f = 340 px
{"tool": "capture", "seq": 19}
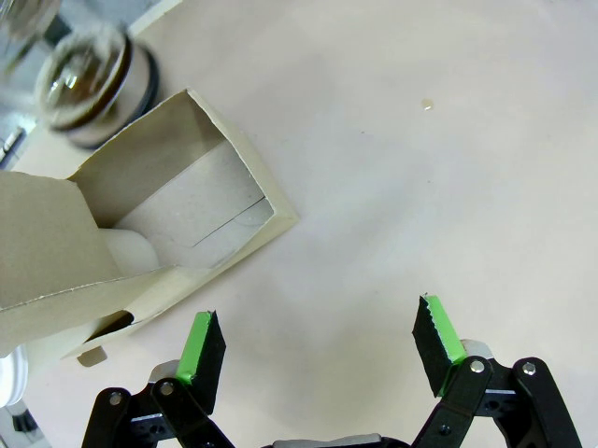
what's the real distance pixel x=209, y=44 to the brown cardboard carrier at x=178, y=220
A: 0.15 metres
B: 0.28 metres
A
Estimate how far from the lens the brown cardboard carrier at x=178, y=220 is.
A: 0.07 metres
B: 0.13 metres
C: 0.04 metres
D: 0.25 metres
D
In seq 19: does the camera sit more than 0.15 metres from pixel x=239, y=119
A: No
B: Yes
B
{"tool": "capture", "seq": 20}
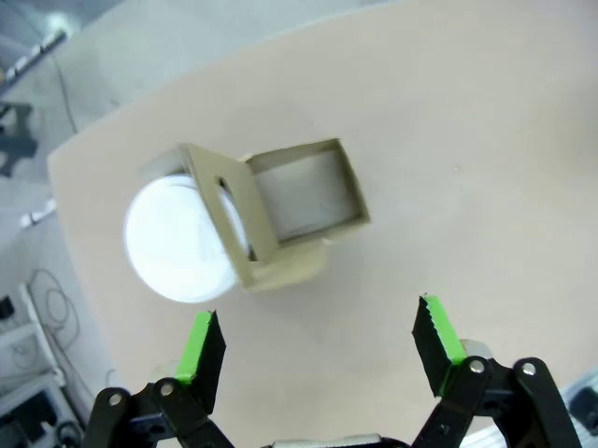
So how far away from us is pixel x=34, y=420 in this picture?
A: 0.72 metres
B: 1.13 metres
B
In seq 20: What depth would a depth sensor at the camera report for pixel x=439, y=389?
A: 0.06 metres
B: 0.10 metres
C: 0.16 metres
B
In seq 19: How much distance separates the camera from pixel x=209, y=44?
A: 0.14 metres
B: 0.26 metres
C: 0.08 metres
B
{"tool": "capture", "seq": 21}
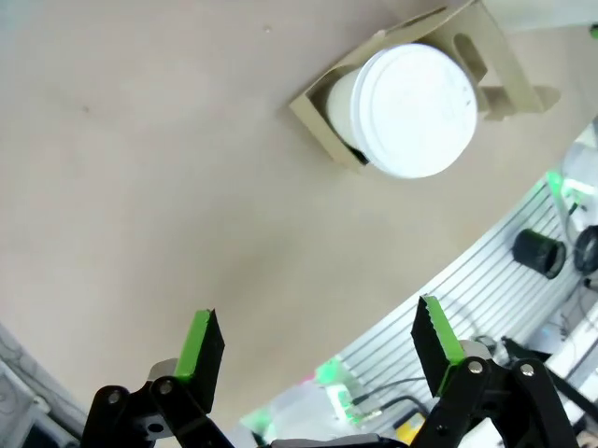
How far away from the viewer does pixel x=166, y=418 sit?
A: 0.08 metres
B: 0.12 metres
A
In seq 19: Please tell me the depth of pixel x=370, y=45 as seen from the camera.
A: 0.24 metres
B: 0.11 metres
A
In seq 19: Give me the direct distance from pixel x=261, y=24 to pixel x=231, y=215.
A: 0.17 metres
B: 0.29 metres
A
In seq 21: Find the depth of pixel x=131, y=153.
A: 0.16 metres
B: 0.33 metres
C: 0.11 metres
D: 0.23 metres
B
